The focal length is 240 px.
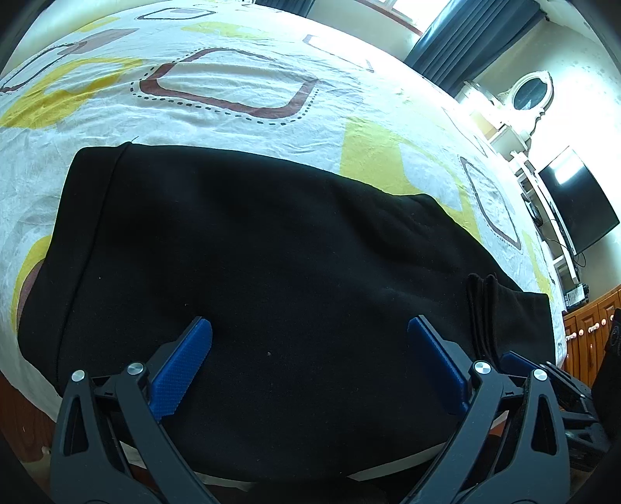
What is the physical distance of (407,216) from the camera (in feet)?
0.634

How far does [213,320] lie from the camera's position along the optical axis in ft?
0.331

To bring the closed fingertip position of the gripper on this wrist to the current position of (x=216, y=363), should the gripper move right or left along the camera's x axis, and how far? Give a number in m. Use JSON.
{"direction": "left", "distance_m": 0.042}

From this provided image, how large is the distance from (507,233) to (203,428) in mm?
567

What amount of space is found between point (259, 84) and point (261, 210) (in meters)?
0.230

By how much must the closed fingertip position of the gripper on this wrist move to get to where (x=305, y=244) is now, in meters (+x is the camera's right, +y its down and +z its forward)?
(-0.002, -0.038, 0.006)

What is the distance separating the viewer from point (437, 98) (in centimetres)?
81.1

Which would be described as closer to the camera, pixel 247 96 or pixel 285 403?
pixel 285 403

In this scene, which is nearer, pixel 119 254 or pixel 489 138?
pixel 119 254

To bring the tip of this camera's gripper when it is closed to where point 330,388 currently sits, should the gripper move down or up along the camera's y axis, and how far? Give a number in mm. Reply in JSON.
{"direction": "down", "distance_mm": 33}

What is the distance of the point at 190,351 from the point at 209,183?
0.091m

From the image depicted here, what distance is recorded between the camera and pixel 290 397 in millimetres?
96

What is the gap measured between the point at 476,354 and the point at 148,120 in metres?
0.374

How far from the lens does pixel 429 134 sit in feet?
1.383

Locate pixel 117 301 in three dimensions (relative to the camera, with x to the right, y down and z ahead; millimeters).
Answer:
(-92, 24, 85)

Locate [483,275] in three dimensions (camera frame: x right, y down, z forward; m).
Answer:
(0.199, 0.029, 0.221)

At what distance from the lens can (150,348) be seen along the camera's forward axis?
8.3 cm

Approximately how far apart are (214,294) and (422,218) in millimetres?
189

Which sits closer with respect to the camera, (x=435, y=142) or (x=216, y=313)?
(x=216, y=313)

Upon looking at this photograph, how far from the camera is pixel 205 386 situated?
0.086 metres

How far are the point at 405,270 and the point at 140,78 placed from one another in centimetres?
36.7

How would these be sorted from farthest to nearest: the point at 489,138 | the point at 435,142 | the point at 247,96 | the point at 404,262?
the point at 489,138, the point at 435,142, the point at 247,96, the point at 404,262

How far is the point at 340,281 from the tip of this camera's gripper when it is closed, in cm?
2.5

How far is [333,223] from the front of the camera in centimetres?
15.3

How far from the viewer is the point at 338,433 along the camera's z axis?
0.307 feet

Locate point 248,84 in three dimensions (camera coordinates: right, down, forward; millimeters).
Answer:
(-78, -210, 244)

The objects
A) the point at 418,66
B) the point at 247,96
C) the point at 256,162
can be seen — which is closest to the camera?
the point at 256,162
